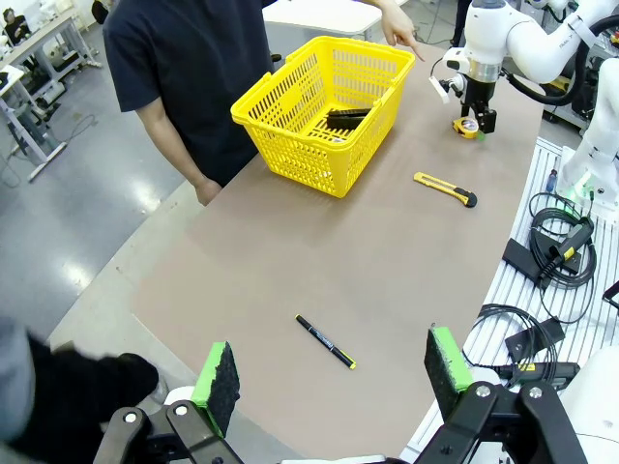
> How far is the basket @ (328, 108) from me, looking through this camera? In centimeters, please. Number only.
87.4
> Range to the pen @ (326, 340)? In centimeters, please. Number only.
56.5
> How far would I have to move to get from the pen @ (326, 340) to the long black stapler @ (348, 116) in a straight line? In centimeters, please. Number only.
53.5
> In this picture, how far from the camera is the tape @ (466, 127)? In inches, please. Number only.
30.3
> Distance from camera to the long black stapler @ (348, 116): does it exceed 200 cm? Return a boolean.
False
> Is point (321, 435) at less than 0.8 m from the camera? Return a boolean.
True
